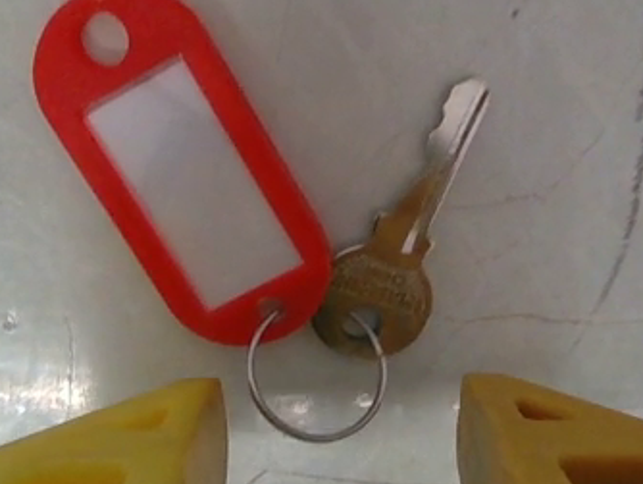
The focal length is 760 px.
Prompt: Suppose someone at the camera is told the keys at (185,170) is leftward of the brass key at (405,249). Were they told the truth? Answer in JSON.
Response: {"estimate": "yes"}

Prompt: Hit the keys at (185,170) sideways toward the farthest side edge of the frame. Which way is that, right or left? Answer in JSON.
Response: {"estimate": "right"}

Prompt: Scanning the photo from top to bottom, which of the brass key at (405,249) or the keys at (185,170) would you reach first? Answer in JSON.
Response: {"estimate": "the keys"}

